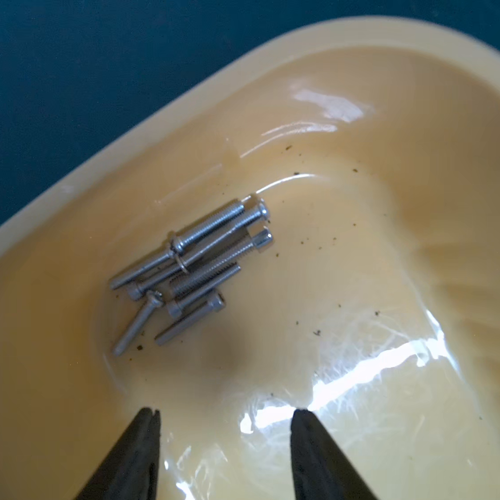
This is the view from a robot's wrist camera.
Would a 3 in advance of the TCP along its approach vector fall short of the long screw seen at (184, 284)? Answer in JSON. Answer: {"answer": false}
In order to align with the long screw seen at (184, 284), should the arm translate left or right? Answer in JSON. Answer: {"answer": "left"}
